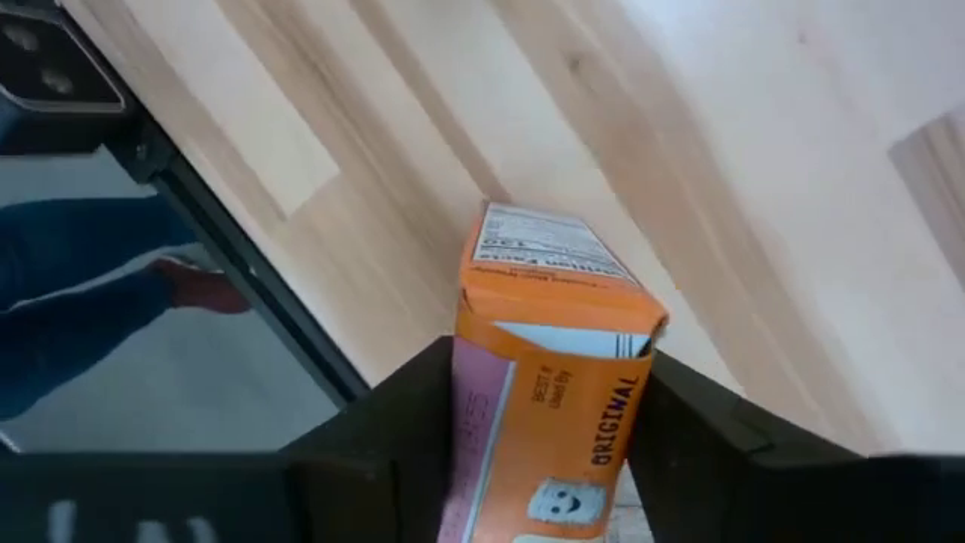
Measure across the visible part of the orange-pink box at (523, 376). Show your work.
Physical size: about 3.2 cm
Edge pixels: (455, 371), (644, 386)
Apparent size = sqrt((644 - 455)^2 + (386 - 371)^2) = 190 px
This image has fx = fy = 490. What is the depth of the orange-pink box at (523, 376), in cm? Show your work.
Depth = focal length * physical size / apparent size = 490 * 3.2 / 190 = 8.3 cm
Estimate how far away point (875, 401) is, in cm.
20.3
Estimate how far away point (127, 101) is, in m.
0.202
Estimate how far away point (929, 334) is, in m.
0.194
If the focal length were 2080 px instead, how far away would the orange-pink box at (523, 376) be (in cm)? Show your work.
Depth = focal length * physical size / apparent size = 2080 * 3.2 / 190 = 35.0 cm
